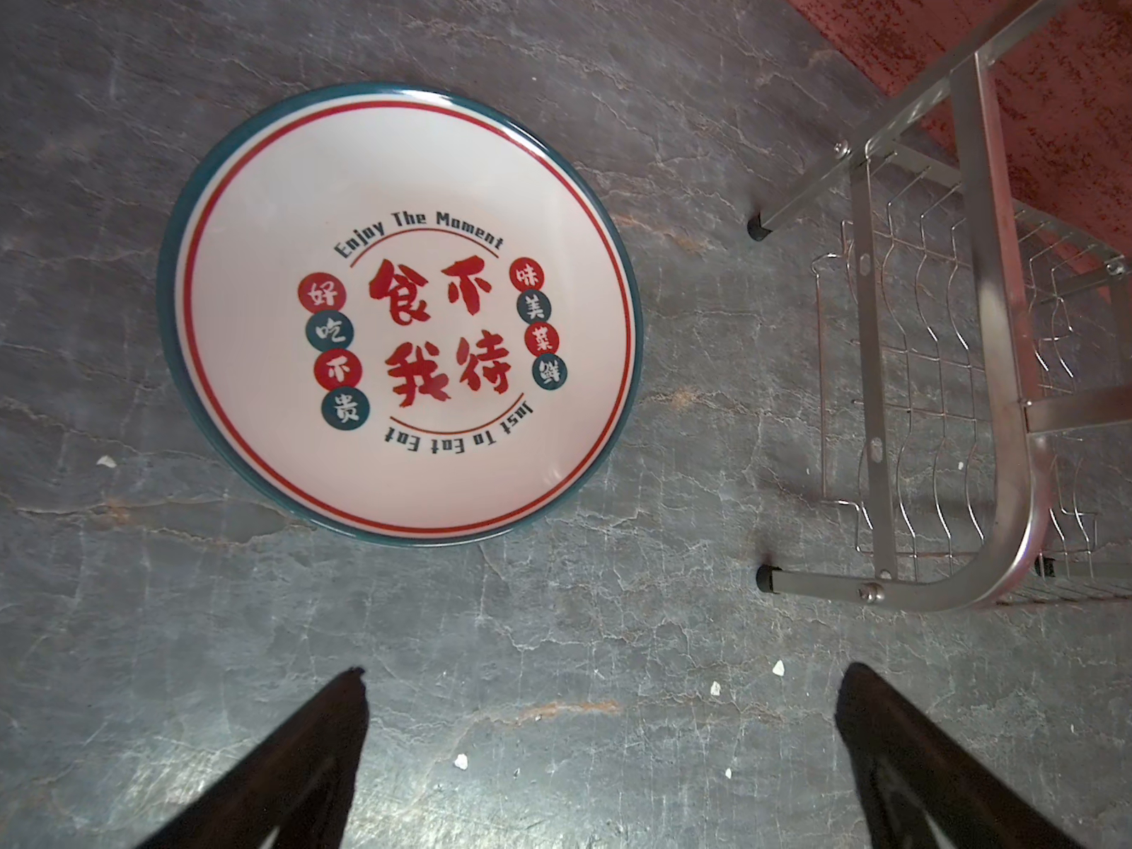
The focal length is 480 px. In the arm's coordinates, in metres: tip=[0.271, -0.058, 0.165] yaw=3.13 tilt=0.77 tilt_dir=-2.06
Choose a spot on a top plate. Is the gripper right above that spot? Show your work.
Top plate: pixel (403, 313)
Spot straight below the gripper: (476, 591)
Error right in the picture ≈ -0.042 m
Error up in the picture ≈ 0.122 m
Picture right, in the arm's axes = (cos(yaw), sin(yaw)) = (cos(3.13), sin(3.13)) = (-1.000, 0.012)
Picture up, in the arm's axes = (-sin(yaw), cos(yaw)) = (-0.012, -1.000)
Move = error right × picture right + error up × picture up = -0.042 × (-1.000, 0.012) + 0.122 × (-0.012, -1.000) = (0.041, -0.123) m
Goal = tip + move = (0.271, -0.058) + (0.041, -0.123) = (0.312, -0.181) m
Distance to move = √(0.041² + (-0.123)²) = 0.130 m
Lined up (within 0.02 m)? 0.130 ≥ 0.02, so no
